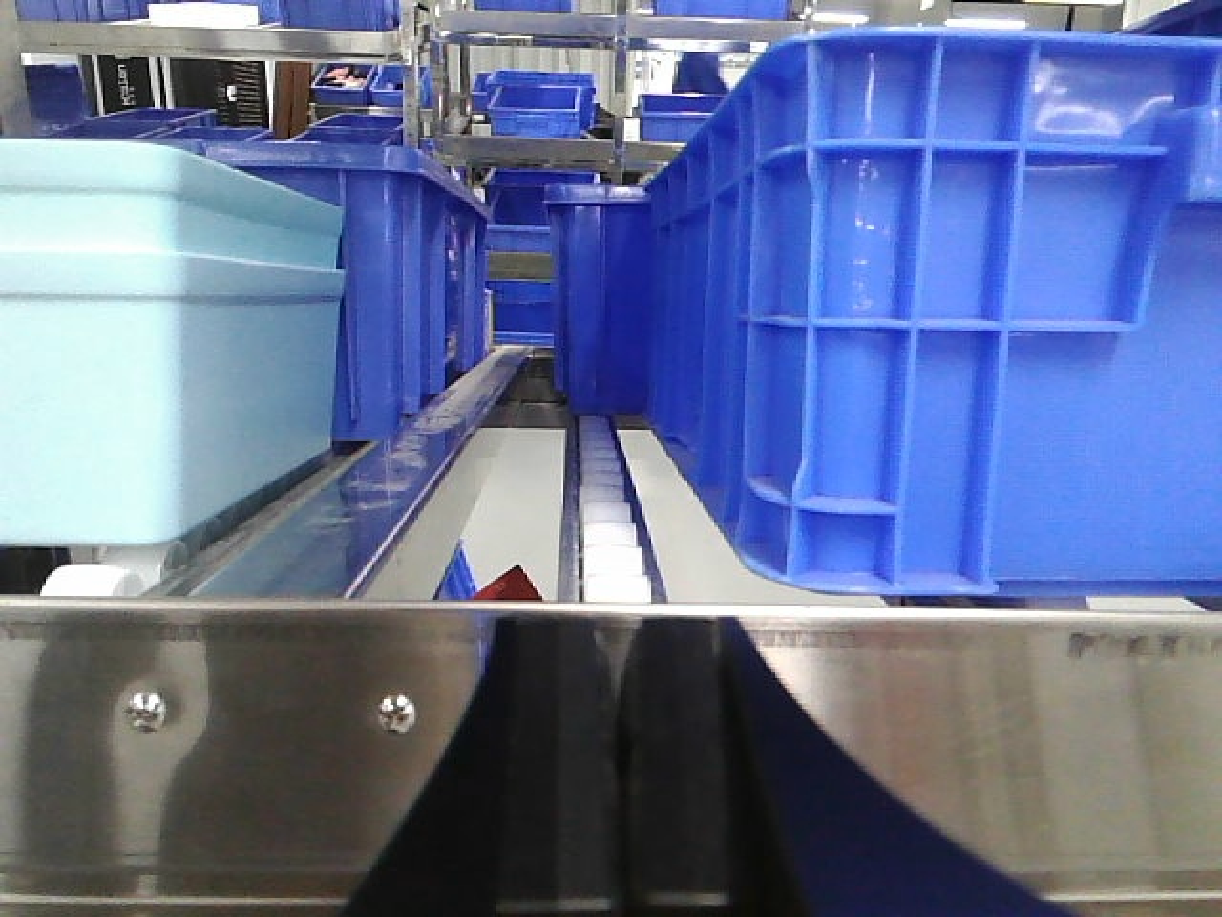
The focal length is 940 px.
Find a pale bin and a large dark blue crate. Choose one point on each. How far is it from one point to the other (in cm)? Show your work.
Pale bin: at (155, 344), depth ≈ 29.6 cm
Large dark blue crate: at (955, 308), depth ≈ 28.0 cm
Offset in the image plane ≈ 24.4 cm
Depth offset = 29.6 - 28.0 = 1.6 cm
Straight-line distance = √(offset in the image plane² + depth offset²) = √(24.4² + 1.6²) = 24.5 cm
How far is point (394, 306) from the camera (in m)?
0.529
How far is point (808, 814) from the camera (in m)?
0.072
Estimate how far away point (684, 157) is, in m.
0.503
